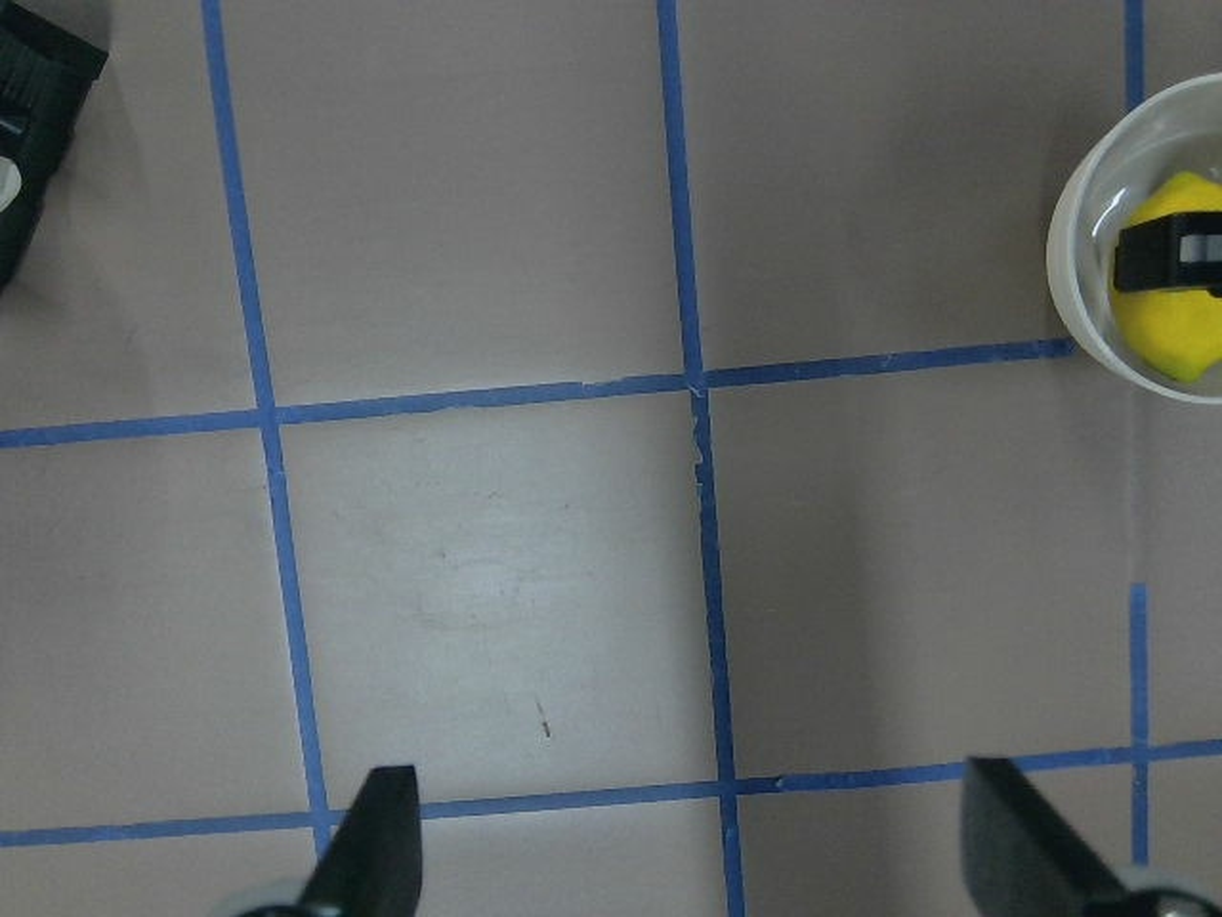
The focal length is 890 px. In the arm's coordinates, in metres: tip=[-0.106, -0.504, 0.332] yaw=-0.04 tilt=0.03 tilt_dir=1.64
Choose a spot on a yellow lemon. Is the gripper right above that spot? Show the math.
Yellow lemon: at (1173, 329)
Going straight down, the gripper lands at: (645, 513)
Error right in the image: about 0.258 m
Error up in the image: about 0.093 m
Image right, in the arm's axes = (cos(yaw), sin(yaw)) = (cos(-0.04), sin(-0.04)) = (0.999, -0.040)
Image up, in the arm's axes = (-sin(yaw), cos(yaw)) = (0.040, 0.999)
Move = error right * image right + error up * image up = 0.258 * (0.999, -0.040) + 0.093 * (0.040, 0.999) = (0.261, 0.083) m
Goal = tip + move = (-0.106, -0.504) + (0.261, 0.083) = (0.155, -0.421) m
Distance to move = sqrt(0.261^2 + 0.083^2) = 0.274 m
Lined up (within 0.02 m)? 0.274 >= 0.02, so no
